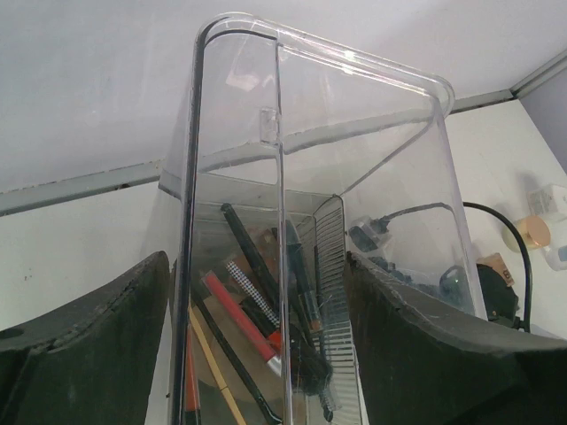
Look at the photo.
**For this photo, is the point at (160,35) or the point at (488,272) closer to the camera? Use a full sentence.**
Out of the point at (160,35) and the point at (488,272), closest to the camera is the point at (160,35).

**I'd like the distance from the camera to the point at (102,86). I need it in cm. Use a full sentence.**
The camera is separated from the point at (102,86) by 33 cm.

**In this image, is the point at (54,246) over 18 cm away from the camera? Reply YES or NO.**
YES.

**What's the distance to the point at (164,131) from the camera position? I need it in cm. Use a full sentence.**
In camera coordinates, the point at (164,131) has a depth of 44 cm.

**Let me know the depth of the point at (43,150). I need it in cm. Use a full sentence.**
As far as I can tell, the point at (43,150) is 37 cm from the camera.

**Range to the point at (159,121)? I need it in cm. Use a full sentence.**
The camera's distance to the point at (159,121) comes out to 41 cm.

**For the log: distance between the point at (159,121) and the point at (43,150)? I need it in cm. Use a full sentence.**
The real-world distance between the point at (159,121) and the point at (43,150) is approximately 12 cm.

